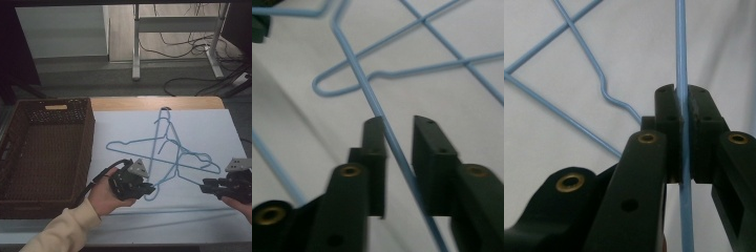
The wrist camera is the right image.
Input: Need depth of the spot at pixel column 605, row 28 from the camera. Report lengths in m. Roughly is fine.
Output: The spot at pixel column 605, row 28 is at a depth of 0.24 m.
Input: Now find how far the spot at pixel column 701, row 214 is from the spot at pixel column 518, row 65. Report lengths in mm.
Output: The spot at pixel column 701, row 214 lies at a distance from the spot at pixel column 518, row 65 of about 209 mm.
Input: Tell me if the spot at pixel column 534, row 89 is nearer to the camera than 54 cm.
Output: yes
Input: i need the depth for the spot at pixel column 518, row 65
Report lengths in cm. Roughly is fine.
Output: Measured from the camera, the spot at pixel column 518, row 65 is 23 cm away.
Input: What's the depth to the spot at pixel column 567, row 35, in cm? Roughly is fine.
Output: In this image, the depth of the spot at pixel column 567, row 35 is roughly 24 cm.
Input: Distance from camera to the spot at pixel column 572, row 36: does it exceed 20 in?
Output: no
